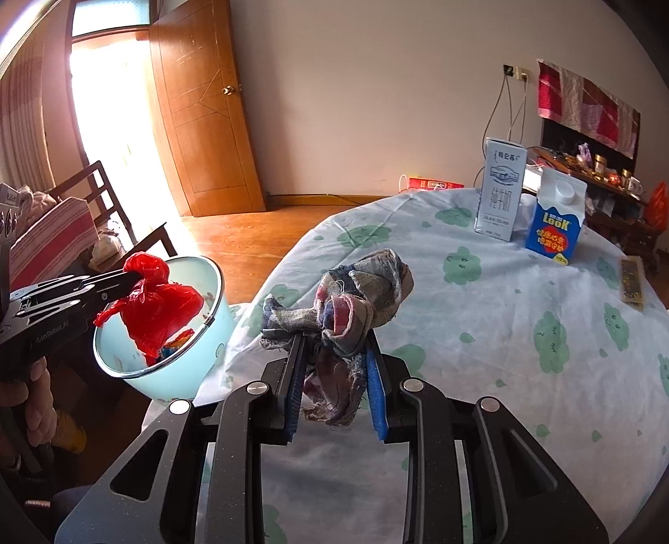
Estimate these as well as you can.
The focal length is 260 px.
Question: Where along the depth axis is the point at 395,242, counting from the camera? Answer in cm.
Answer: 30.2 cm.

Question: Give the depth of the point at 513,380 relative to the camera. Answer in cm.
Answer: 15.1 cm.

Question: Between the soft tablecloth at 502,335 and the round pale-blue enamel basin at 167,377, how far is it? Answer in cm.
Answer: 32.6 cm.

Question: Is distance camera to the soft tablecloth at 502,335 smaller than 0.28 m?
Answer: Yes.

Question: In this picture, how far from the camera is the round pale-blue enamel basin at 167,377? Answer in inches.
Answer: 8.5 in.

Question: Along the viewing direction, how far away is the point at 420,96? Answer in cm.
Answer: 119.9 cm.

